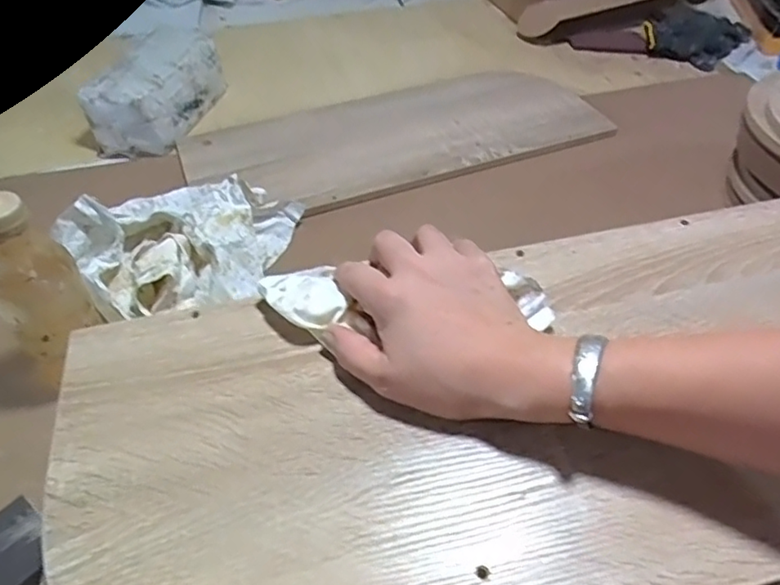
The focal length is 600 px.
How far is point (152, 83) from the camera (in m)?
0.837
